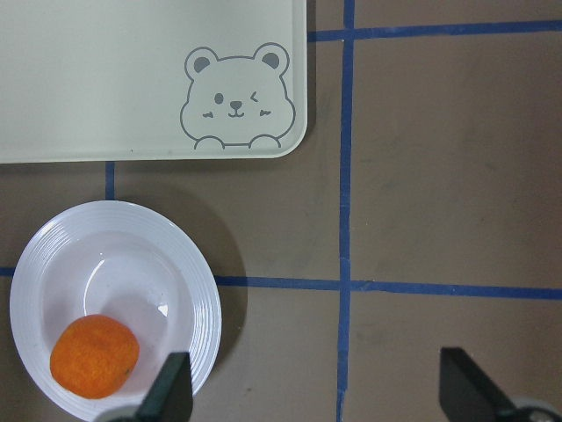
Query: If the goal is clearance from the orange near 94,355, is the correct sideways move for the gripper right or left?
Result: right
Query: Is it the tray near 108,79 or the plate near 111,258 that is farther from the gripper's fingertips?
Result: the tray
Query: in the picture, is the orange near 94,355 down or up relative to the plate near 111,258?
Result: down
